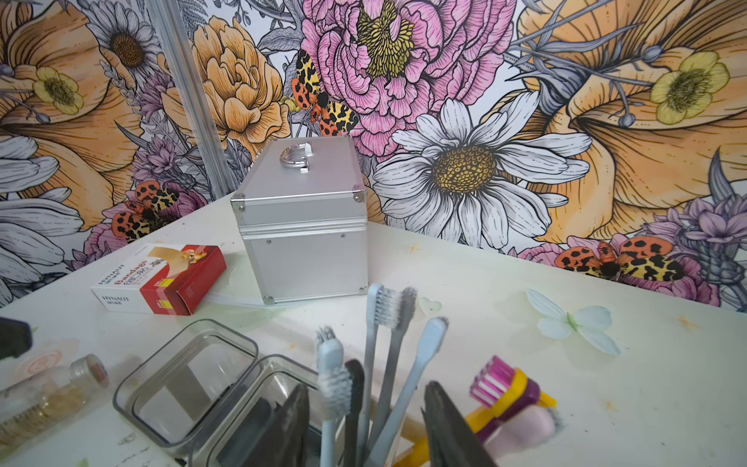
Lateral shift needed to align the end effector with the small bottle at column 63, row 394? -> Just about 0.305 m to the left.
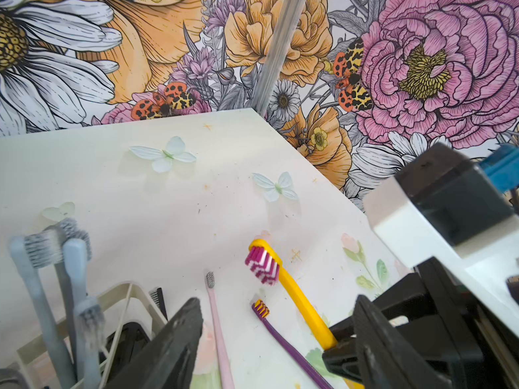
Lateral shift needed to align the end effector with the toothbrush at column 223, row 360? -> Just about 0.066 m to the left.
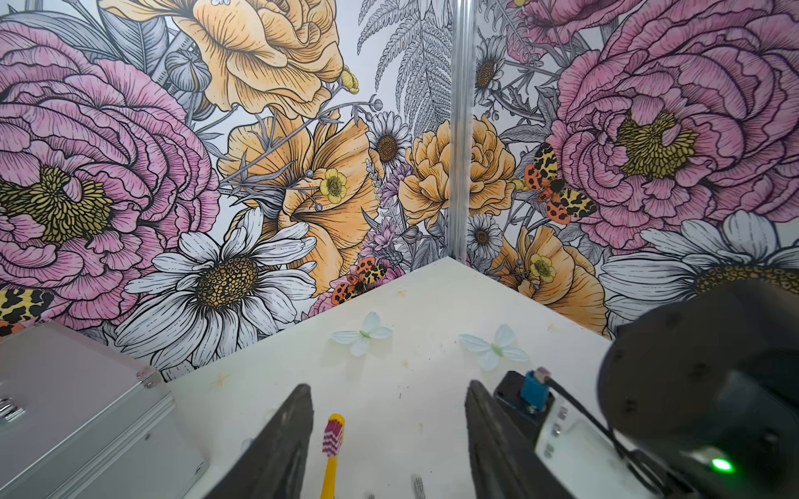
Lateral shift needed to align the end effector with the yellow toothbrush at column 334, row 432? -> Just about 0.041 m to the left.
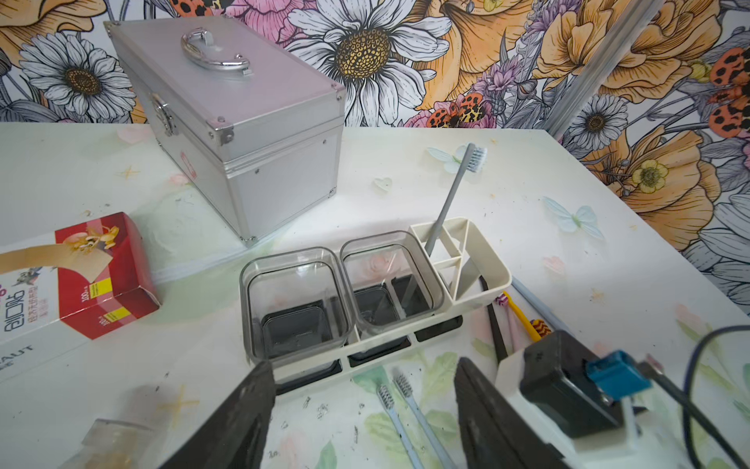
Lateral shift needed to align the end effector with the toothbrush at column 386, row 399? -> Just about 0.020 m to the right.
